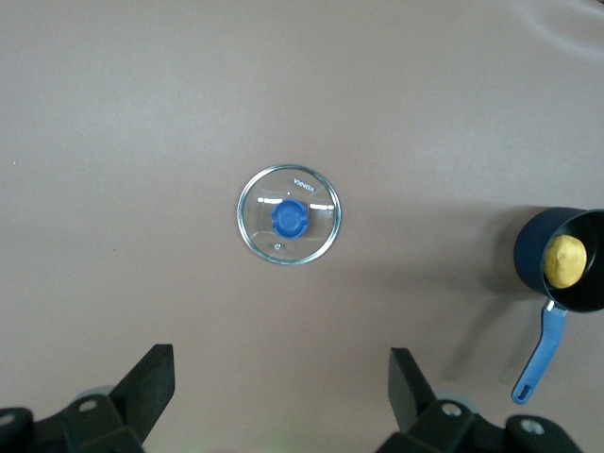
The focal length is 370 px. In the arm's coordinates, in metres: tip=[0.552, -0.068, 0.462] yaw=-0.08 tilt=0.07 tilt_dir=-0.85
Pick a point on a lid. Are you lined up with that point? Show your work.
Lid: pixel (289, 215)
Going straight down, the gripper lands at: (286, 235)
Gap right in the picture ≈ 0.006 m
Gap up in the picture ≈ 0.031 m
Picture right, in the arm's axes = (cos(yaw), sin(yaw)) = (cos(-0.08), sin(-0.08)) = (0.997, -0.080)
Picture up, in the arm's axes = (-sin(yaw), cos(yaw)) = (0.080, 0.997)
Move = gap right * picture right + gap up * picture up = 0.006 * (0.997, -0.080) + 0.031 * (0.080, 0.997) = (0.008, 0.030) m
Target = tip + move = (0.552, -0.068) + (0.008, 0.030) = (0.560, -0.038) m
Length of the move = sqrt(0.008^2 + 0.030^2) = 0.031 m
Lined up (within 0.02 m)? 0.031 >= 0.02, so no
